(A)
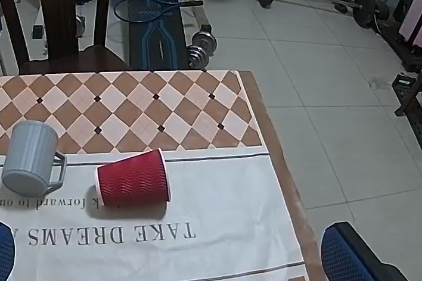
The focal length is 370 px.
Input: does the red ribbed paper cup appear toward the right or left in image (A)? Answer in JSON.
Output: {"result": "left"}
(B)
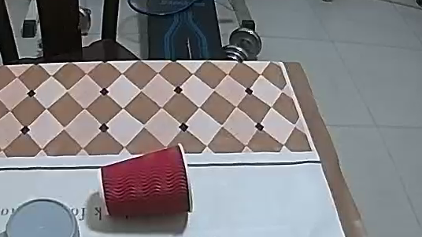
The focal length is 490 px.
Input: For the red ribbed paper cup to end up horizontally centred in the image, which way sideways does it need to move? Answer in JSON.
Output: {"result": "right"}
